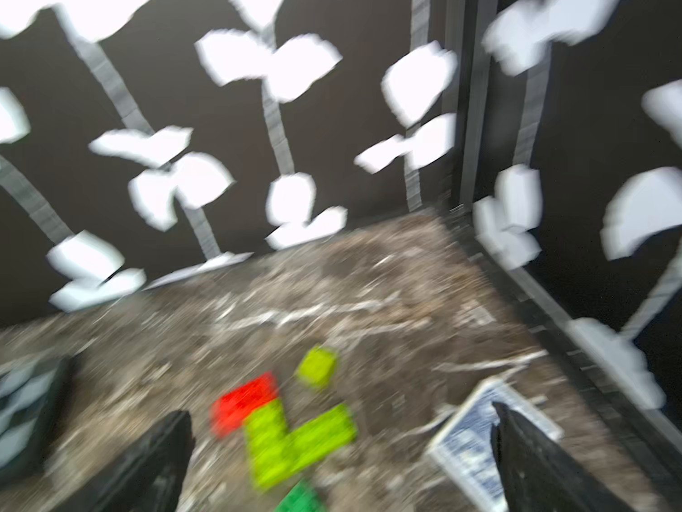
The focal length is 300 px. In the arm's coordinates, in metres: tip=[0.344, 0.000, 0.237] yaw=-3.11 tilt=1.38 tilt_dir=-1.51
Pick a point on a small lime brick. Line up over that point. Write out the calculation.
Small lime brick: at (315, 371)
Where the gripper would land: below the picture
Offset right in the picture ≈ -0.065 m
Offset up in the picture ≈ 0.148 m
Picture right, in the arm's axes = (cos(yaw), sin(yaw)) = (cos(-3.11), sin(-3.11)) = (-1.000, -0.032)
Picture up, in the arm's axes = (-sin(yaw), cos(yaw)) = (0.032, -1.000)
Move = offset right × picture right + offset up × picture up = -0.065 × (-1.000, -0.032) + 0.148 × (0.032, -1.000) = (0.070, -0.146) m
New position = tip + move = (0.344, 0.000) + (0.070, -0.146) = (0.414, -0.146) m
Length of the move = √(0.070² + (-0.146)²) = 0.162 m
Lined up already (within 0.02 m)? 0.162 ≥ 0.02, so no
